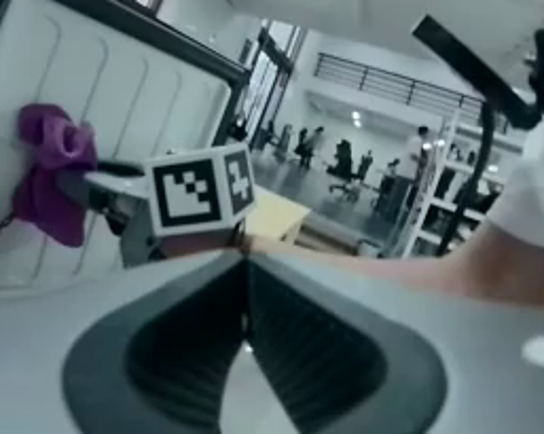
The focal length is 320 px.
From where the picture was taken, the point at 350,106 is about 4.01 metres away.
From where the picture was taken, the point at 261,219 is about 1.48 metres away.
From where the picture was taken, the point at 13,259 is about 0.30 metres away.
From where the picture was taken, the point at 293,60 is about 3.88 metres away.
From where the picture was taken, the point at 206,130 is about 0.44 metres away.
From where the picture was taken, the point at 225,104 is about 0.45 metres away.
